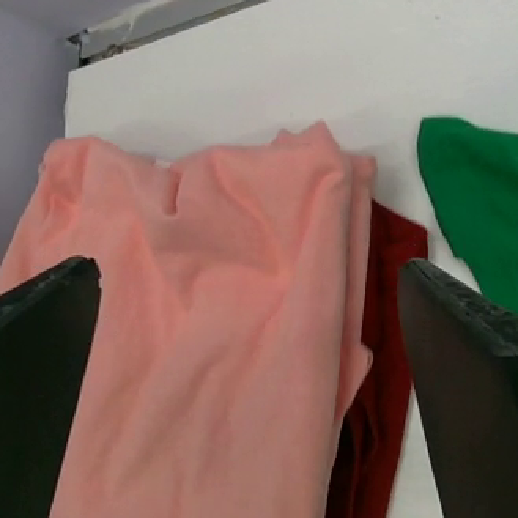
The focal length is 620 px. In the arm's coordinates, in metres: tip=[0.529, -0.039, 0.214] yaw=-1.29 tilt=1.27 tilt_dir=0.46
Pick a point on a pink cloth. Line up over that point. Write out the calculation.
Pink cloth: pixel (227, 367)
Spot straight below the gripper: (445, 341)
Error right in the image ≈ -0.097 m
Error up in the image ≈ -0.012 m
Image right, in the arm's axes = (cos(yaw), sin(yaw)) = (cos(-1.29), sin(-1.29)) = (0.277, -0.961)
Image up, in the arm's axes = (-sin(yaw), cos(yaw)) = (0.961, 0.277)
Move = error right × image right + error up × image up = -0.097 × (0.277, -0.961) + (-0.012) × (0.961, 0.277) = (-0.038, 0.090) m
New position = tip + move = (0.529, -0.039) + (-0.038, 0.090) = (0.491, 0.051) m
Distance to move = √((-0.038)² + 0.090²) = 0.098 m
Lined up before moving (within 0.02 m)? 0.098 ≥ 0.02, so no
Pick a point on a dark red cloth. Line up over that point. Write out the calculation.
Dark red cloth: pixel (370, 441)
Spot straight below the gripper: (445, 341)
Error right in the image ≈ -0.038 m
Error up in the image ≈ -0.046 m
Image right, in the arm's axes = (cos(yaw), sin(yaw)) = (cos(-1.29), sin(-1.29)) = (0.277, -0.961)
Image up, in the arm's axes = (-sin(yaw), cos(yaw)) = (0.961, 0.277)
Move = error right × image right + error up × image up = -0.038 × (0.277, -0.961) + (-0.046) × (0.961, 0.277) = (-0.055, 0.024) m
New position = tip + move = (0.529, -0.039) + (-0.055, 0.024) = (0.474, -0.015) m
Distance to move = √((-0.055)² + 0.024²) = 0.060 m
Lined up before moving (within 0.02 m)? 0.060 ≥ 0.02, so no
